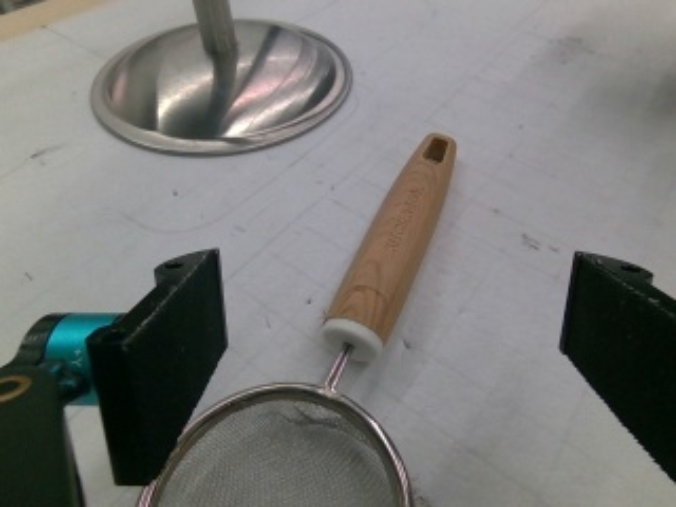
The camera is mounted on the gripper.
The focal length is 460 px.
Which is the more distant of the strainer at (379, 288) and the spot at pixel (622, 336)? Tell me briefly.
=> That would be the strainer at (379, 288).
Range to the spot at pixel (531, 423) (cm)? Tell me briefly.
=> It's about 14.2 centimetres away.
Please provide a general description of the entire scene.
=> A utensil with a wood-look handle and a wire mesh head lies on a marked, whitish surface. Behind it stands a shiny, circular metal base with an upright post. Dark gripper parts frame the view on the left and right, with a teal component at the left.
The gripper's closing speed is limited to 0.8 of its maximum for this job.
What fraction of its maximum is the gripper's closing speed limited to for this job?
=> The closing speed is limited to 0.8 of the gripper's maximum.
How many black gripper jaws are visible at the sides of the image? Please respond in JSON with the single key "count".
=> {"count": 2}
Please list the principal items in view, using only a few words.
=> Strainer, round metal base, gripper jaws, white surface.
